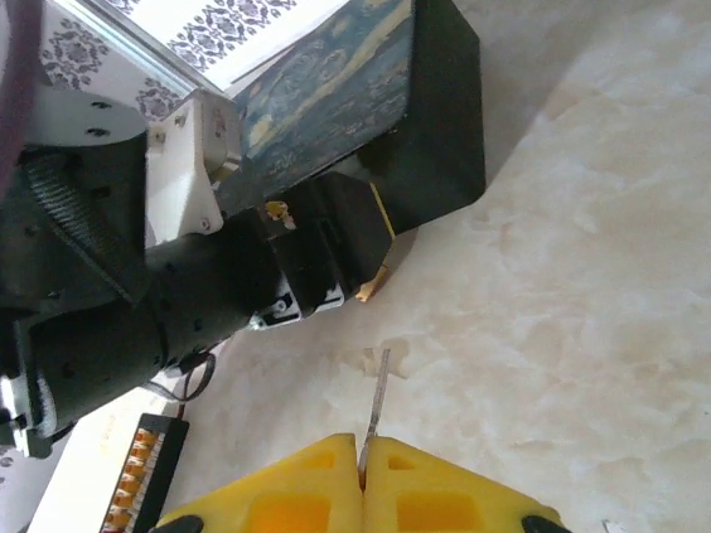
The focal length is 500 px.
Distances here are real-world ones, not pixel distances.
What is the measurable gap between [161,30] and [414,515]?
2.826 feet

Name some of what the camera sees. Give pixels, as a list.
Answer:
- key (378,395)

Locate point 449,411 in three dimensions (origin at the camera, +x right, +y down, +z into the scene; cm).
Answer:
(5.2, 8.0, 27.2)

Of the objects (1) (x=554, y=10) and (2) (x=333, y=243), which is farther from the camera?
(1) (x=554, y=10)

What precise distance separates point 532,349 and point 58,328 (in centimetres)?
21.3

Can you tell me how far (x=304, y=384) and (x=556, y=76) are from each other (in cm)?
27.5

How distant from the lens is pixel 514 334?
264 millimetres

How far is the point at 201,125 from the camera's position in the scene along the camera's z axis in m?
0.25

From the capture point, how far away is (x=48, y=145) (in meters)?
0.14

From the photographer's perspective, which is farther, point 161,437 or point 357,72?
point 161,437

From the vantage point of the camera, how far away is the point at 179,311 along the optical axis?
21.4 cm

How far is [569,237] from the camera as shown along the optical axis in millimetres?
267

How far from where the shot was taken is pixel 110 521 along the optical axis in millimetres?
427

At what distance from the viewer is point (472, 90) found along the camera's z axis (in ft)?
1.17

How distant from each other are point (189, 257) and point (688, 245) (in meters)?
0.23

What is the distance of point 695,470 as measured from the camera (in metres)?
0.19

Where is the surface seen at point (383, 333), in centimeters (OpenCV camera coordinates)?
(1.9, 4.5, 33.2)

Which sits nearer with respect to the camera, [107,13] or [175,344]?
[175,344]
